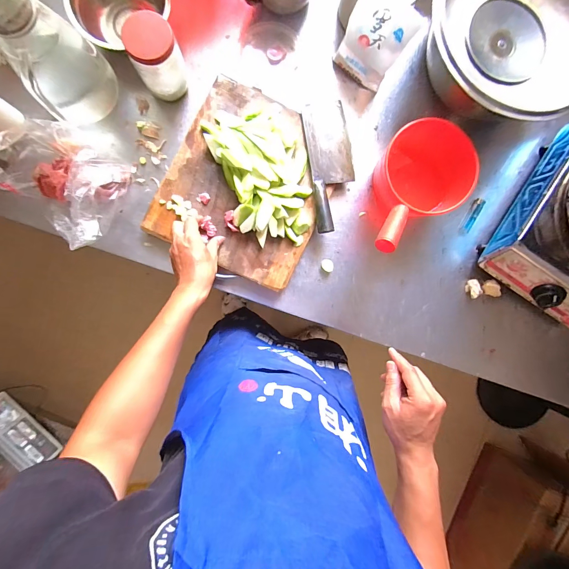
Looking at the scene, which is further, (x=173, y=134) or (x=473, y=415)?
(x=473, y=415)

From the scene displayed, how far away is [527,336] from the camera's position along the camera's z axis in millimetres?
705

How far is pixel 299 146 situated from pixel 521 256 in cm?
47.8

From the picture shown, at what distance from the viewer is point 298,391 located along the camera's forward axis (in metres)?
0.451

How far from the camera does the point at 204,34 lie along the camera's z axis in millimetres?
673

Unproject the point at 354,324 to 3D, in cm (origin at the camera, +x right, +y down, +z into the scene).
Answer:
(15.0, 8.3, 66.1)

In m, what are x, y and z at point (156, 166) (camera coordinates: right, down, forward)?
(-0.267, -0.246, 0.608)

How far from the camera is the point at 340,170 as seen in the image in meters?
0.612

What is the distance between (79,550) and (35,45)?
1.999 ft

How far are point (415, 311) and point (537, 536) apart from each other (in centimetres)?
116.6

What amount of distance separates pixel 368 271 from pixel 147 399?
47.4 cm

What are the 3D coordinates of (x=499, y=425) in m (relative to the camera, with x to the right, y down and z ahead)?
(1.003, 0.651, 1.476)

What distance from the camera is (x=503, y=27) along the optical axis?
0.547 metres

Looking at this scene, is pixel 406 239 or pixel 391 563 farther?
pixel 406 239

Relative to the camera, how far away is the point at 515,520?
4.353 ft

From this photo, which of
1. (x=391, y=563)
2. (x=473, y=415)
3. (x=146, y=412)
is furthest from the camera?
(x=473, y=415)

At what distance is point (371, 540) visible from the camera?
24.8 cm

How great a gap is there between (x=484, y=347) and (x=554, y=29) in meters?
0.622

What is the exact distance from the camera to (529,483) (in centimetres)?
131.5

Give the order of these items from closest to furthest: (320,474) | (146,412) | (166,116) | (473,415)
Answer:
1. (320,474)
2. (146,412)
3. (166,116)
4. (473,415)

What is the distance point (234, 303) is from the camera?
134.9 cm

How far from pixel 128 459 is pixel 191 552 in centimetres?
23.0

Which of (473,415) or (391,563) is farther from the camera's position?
(473,415)
